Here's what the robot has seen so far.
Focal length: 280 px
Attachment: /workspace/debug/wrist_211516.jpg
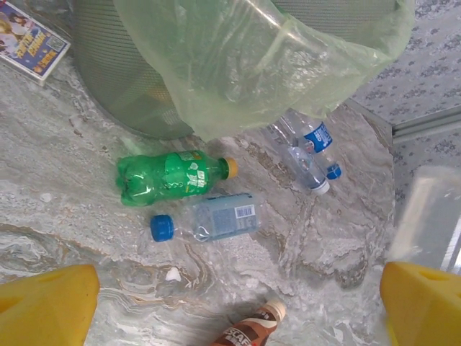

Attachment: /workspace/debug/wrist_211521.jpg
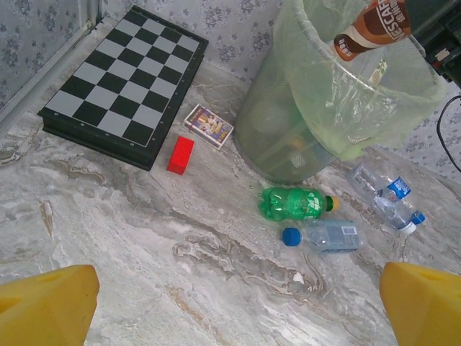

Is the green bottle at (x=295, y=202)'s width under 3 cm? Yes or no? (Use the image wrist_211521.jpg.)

no

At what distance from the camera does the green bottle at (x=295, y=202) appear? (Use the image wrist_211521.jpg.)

Depth: 50.2 cm.

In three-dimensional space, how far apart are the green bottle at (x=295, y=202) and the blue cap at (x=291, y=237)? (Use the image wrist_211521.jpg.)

Around 6.1 cm, point to point.

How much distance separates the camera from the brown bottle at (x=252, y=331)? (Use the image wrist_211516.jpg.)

37.8 cm or so.

